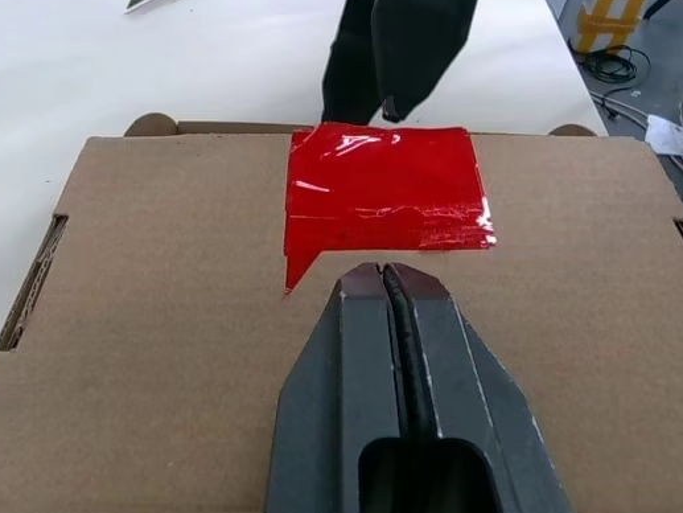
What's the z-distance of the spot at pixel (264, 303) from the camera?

4.2in.

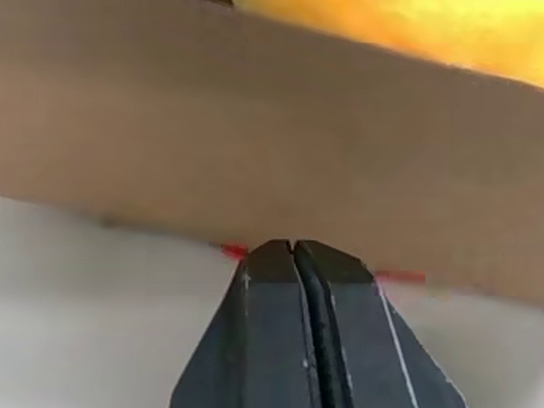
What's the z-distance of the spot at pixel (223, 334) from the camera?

2.7in.

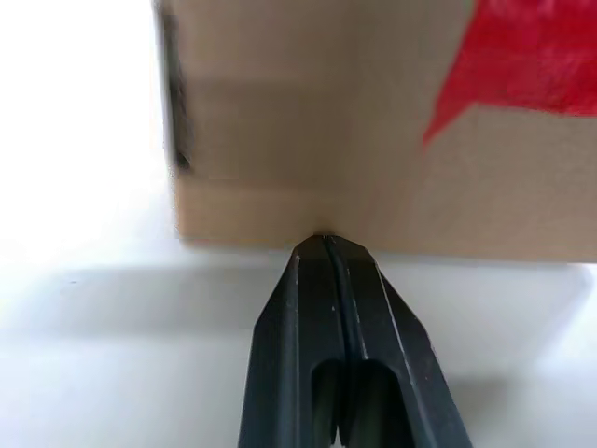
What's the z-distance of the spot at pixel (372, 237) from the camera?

3.4in.

